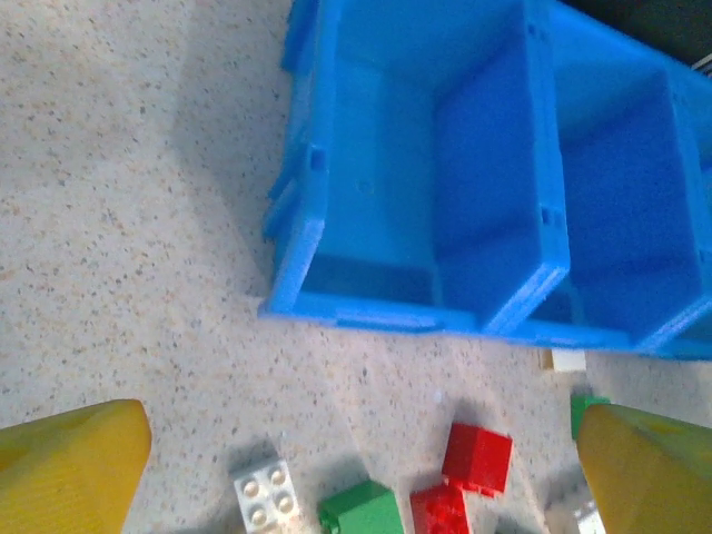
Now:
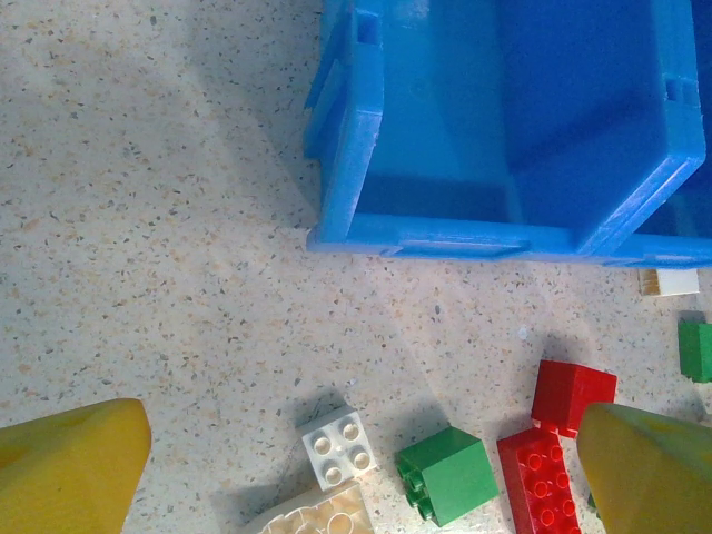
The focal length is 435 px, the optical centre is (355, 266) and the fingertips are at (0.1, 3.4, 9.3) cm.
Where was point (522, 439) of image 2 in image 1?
[432, 493]
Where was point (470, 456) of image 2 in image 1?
[383, 506]
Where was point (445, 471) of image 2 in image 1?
[360, 519]
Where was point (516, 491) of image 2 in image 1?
out of view
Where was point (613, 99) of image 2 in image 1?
[508, 216]
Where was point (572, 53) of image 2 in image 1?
[482, 177]
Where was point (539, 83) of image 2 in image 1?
[459, 194]
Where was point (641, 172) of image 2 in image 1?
[525, 274]
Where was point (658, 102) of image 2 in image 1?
[536, 224]
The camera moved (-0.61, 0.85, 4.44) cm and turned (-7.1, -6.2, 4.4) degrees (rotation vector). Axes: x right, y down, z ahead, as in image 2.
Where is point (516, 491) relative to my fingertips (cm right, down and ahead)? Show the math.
In image 1: out of view, so can't triangulate
Estimated depth ≈ 25.7 cm
Right of the camera ≈ 9.6 cm
Down from the camera ≈ 13.5 cm
From the fingertips = (right, down, depth) − fingertips = (9.6, 13.5, 25.7) − (0.1, 3.4, 9.3) = (9.5, 10.1, 16.4) cm
Would closing now pinch that exact spot? no
